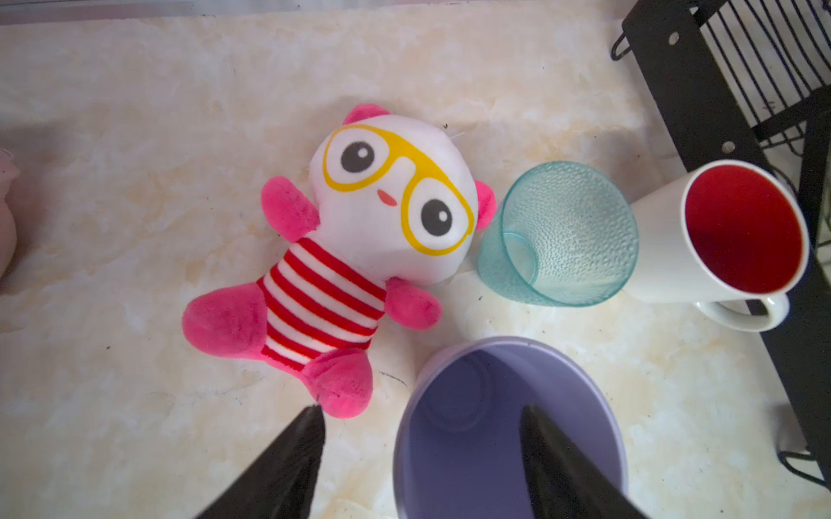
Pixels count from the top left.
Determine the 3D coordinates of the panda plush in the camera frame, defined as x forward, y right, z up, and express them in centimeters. (17.0, -3.5, 1.7)
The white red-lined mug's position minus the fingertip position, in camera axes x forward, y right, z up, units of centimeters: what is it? (12.0, 23.5, 6.6)
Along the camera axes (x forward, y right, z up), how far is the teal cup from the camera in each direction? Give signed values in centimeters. (21.6, 10.5, 1.6)
